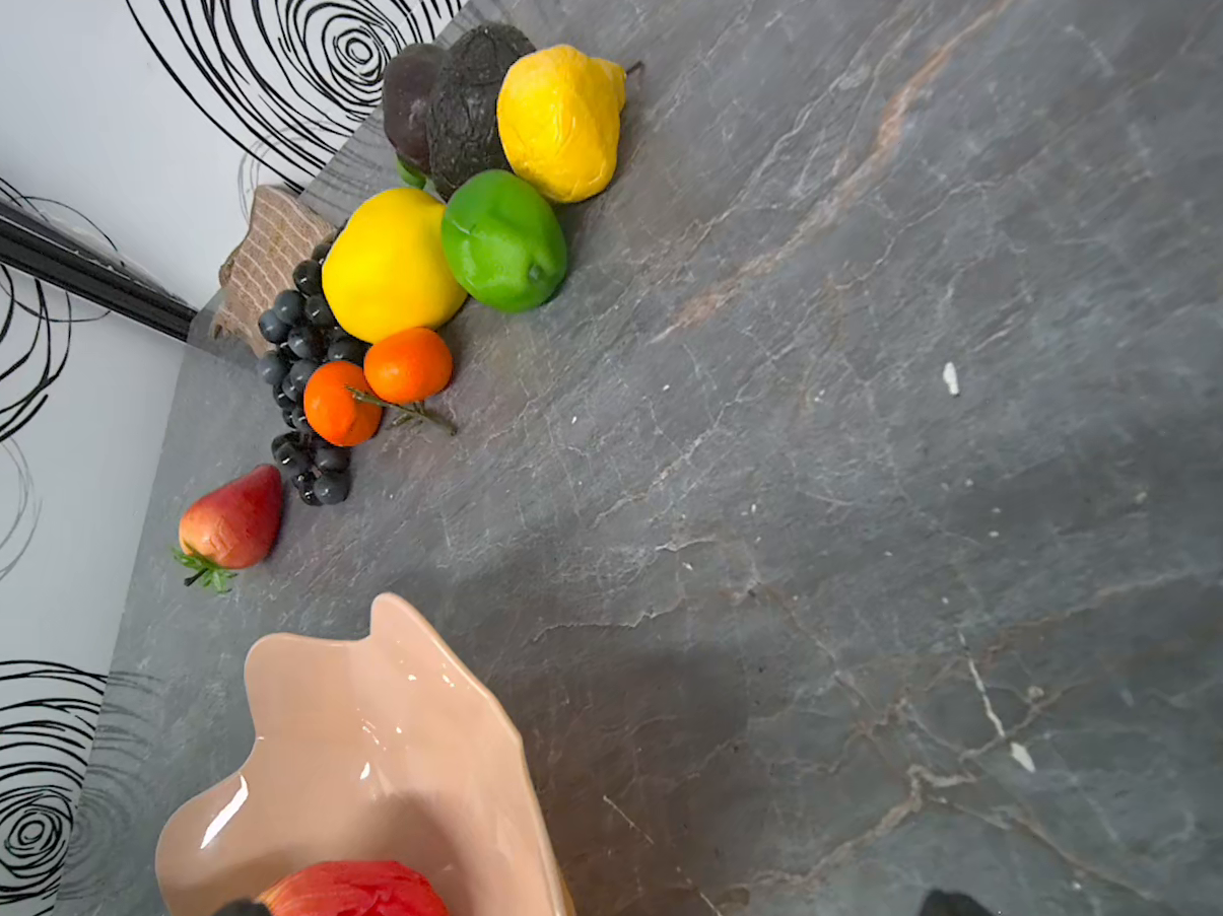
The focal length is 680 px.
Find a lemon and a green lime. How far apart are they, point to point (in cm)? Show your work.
Lemon: pixel (389, 281), depth: about 33.4 cm
Green lime: pixel (504, 243), depth: about 28.1 cm
Gap across the image: about 6.4 cm
Depth gap = 33.4 - 28.1 = 5.3 cm
Straight-line distance = sqrt(gap across the image^2 + depth gap^2) = sqrt(6.4^2 + 5.3^2) = 8.3 cm
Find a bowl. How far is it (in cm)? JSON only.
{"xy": [389, 767], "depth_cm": 27.1}
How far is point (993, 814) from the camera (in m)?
0.150
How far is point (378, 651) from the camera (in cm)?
23.7
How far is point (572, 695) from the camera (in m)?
0.244
